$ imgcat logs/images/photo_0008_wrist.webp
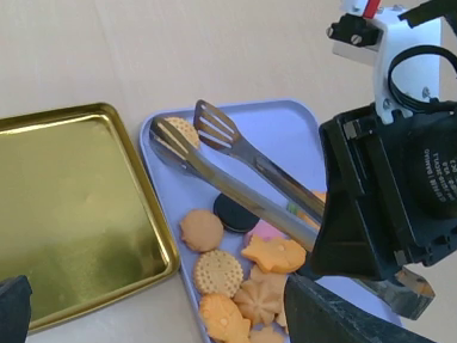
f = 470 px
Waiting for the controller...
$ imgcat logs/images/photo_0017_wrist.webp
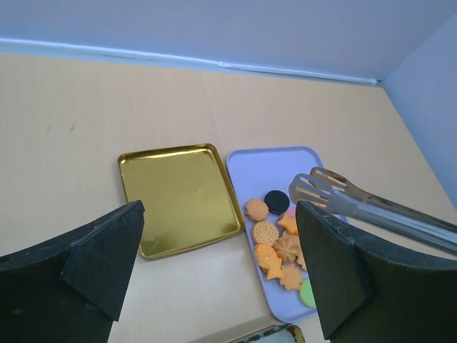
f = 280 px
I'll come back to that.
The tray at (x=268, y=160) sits 419 millimeters from the gripper's fingertips.
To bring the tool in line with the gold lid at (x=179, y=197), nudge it left.
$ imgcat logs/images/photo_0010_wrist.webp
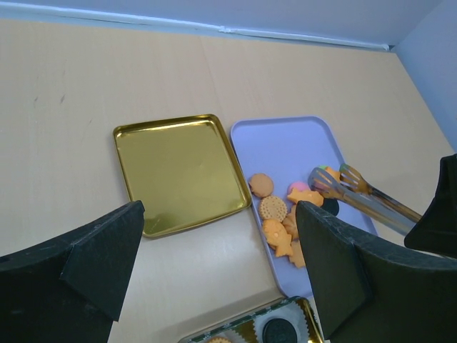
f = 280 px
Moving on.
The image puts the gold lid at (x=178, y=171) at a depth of 426 millimeters.
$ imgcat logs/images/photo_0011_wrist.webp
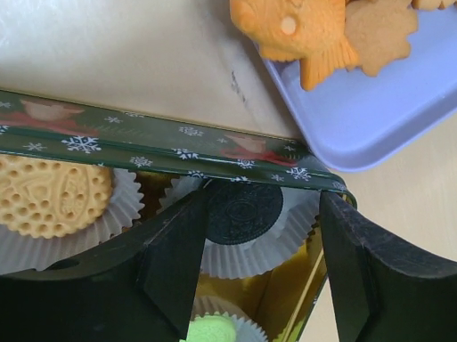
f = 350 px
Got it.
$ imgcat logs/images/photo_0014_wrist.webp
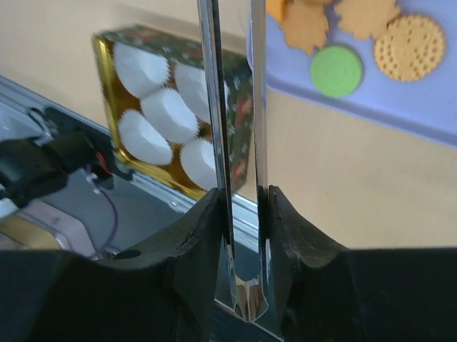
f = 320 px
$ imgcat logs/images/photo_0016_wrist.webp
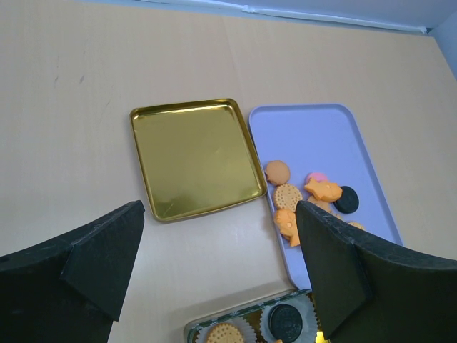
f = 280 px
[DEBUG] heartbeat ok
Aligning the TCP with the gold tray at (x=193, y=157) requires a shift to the left.
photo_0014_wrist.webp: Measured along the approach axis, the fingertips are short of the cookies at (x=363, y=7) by 136 millimeters.
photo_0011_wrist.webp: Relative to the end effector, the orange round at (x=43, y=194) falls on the left.
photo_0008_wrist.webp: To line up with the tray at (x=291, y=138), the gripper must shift right.
